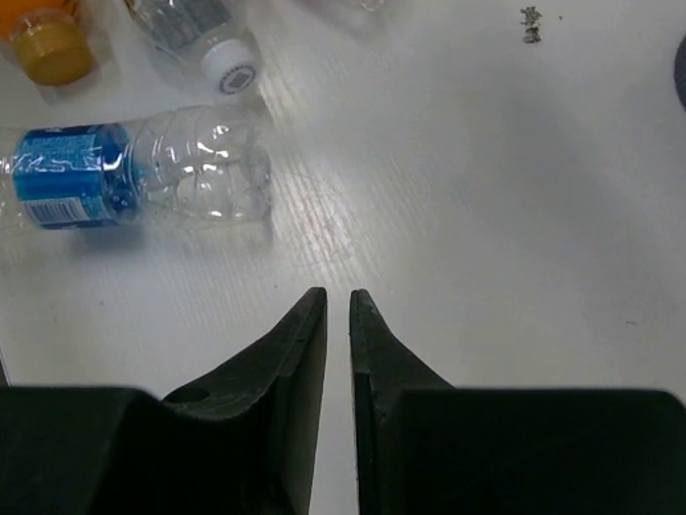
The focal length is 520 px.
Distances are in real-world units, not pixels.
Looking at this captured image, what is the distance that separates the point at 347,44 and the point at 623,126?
0.619 ft

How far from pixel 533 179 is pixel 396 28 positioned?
5.36 inches

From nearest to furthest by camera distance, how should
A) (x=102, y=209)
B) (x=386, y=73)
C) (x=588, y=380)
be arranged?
(x=102, y=209) → (x=588, y=380) → (x=386, y=73)

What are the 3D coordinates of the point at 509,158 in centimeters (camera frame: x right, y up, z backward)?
(10.5, 6.3, -32.3)

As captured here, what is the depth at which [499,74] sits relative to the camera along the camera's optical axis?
0.336 m

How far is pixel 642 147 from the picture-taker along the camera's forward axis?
32.5 centimetres

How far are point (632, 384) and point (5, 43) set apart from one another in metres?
0.422

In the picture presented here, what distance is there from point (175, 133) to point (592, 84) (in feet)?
0.874

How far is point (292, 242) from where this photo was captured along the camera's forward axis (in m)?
0.312

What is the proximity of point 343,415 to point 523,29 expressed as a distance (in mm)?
277

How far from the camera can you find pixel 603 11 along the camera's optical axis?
0.346m

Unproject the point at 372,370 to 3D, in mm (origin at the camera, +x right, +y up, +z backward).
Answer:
(5, -19, -88)

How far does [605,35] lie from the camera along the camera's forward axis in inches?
13.48

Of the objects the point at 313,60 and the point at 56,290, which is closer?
the point at 56,290

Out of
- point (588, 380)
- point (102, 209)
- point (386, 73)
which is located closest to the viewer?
point (102, 209)

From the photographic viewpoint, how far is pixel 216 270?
1.012 feet

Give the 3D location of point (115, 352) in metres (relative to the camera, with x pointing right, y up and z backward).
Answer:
(-0.129, -0.054, -0.299)

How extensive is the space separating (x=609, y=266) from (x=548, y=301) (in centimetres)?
4.5

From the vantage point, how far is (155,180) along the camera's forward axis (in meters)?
0.272

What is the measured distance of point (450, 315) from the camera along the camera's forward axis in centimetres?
30.3

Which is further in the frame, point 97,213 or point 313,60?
point 313,60

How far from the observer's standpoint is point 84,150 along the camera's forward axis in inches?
10.37

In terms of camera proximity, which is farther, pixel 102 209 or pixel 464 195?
pixel 464 195
